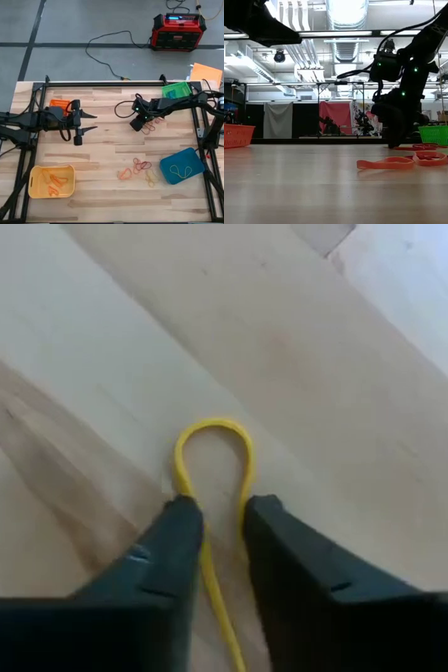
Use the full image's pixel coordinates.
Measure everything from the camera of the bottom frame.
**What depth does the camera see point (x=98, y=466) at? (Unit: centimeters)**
approx. 10.5 cm

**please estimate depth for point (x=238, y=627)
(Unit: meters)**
approx. 0.108 m

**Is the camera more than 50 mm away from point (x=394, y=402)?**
yes

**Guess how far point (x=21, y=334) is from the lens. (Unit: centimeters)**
approx. 10.4 cm

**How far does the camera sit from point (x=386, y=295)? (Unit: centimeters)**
approx. 11.0 cm

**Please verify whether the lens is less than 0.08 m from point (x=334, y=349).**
no

